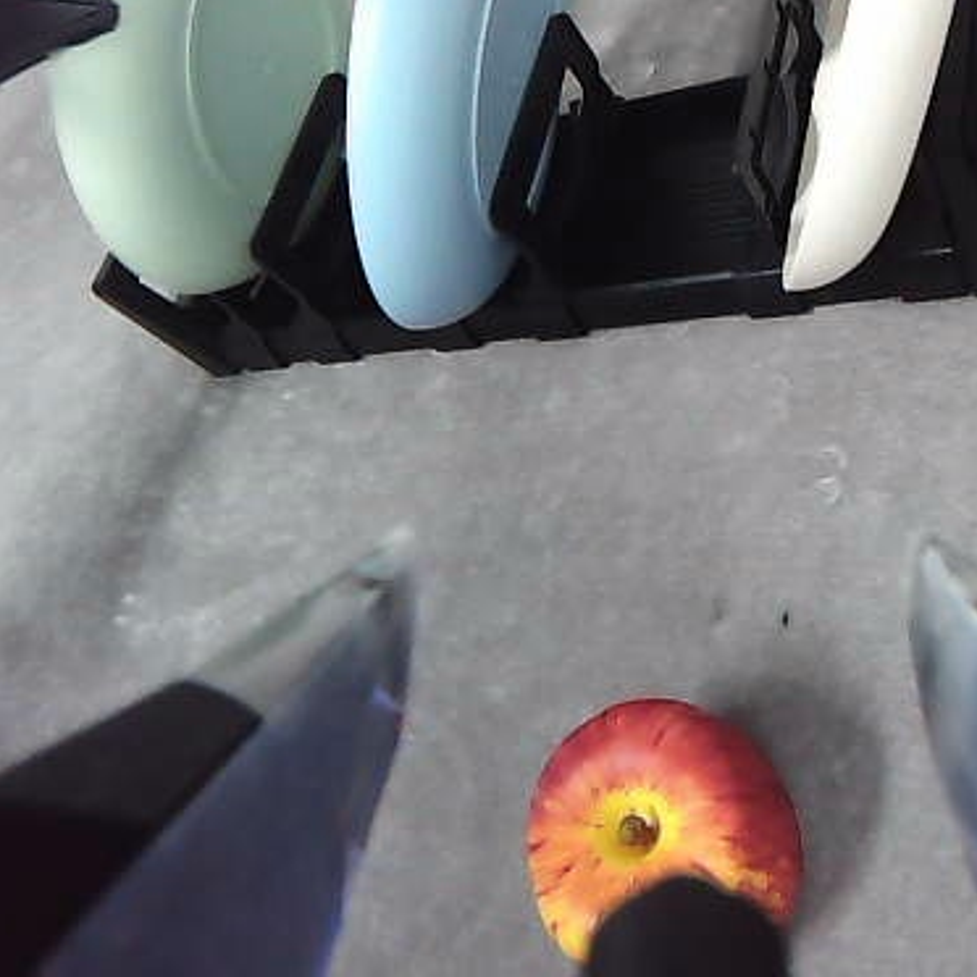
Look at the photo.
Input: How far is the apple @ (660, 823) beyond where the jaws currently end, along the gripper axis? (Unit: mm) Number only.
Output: 122
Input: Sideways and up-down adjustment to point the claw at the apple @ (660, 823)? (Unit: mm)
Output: left by 1 / down by 150
